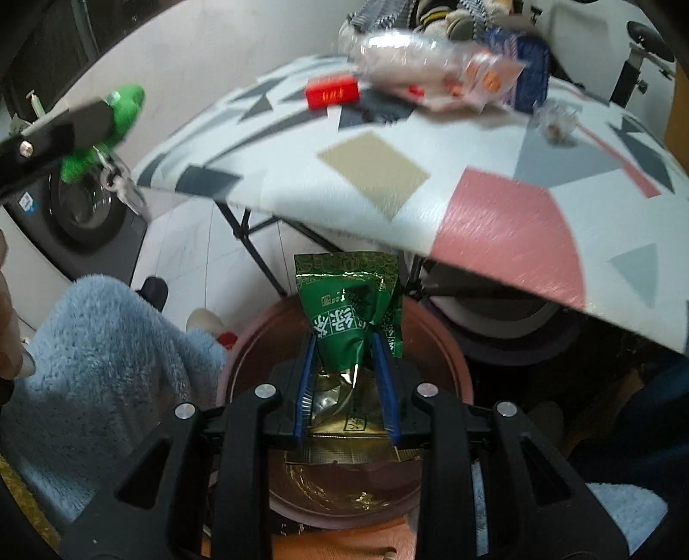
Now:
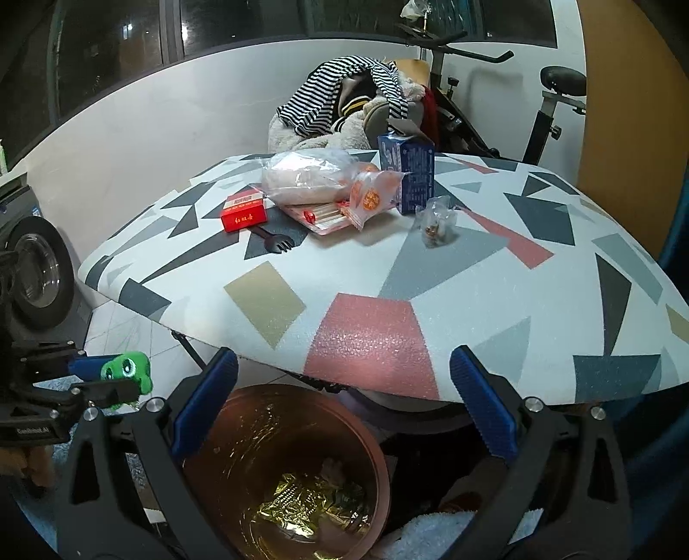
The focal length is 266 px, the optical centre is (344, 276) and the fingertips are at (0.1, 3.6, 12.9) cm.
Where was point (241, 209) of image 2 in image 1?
[328, 86]
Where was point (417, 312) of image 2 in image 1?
[559, 202]
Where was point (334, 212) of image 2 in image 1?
[443, 93]
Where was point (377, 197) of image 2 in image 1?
[497, 81]
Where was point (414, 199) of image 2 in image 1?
[529, 97]
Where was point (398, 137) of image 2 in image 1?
[508, 32]
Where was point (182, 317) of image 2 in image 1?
[257, 189]
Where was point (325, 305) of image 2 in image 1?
[454, 177]
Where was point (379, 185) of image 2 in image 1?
[499, 70]
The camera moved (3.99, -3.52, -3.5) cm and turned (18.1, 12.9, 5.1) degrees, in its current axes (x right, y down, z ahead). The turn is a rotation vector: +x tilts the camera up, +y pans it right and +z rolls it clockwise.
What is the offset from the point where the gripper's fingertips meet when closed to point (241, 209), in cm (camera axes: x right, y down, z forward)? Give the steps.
In image 1: (328, 86)
Lens distortion: too large to triangulate
Depth ≈ 29.7 cm
Right of the camera ≈ -12.5 cm
Down from the camera ≈ -8.0 cm
Offset = (right, down, depth) - fingertips = (-12.5, -8.0, 29.7) - (0.1, 3.6, 12.9) = (-12.6, -11.6, 16.8) cm
Between the fingers? no
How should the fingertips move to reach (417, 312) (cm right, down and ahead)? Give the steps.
In image 1: (559, 202)
Lens distortion: too large to triangulate
Depth ≈ 17.8 cm
Right of the camera ≈ 5.1 cm
Down from the camera ≈ 2.5 cm
Offset = (right, down, depth) - fingertips = (5.1, 2.5, 17.8) - (0.1, 3.6, 12.9) = (5.0, -1.1, 4.9) cm
Between the fingers? no
